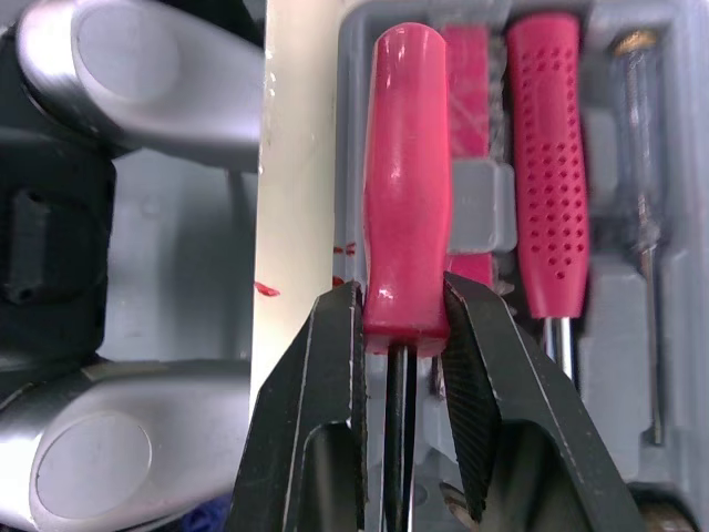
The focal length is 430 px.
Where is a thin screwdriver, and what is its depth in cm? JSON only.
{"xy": [407, 160], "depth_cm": 9.1}
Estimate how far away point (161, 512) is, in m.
0.277
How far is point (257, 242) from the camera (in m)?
0.160
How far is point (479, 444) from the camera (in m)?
0.064
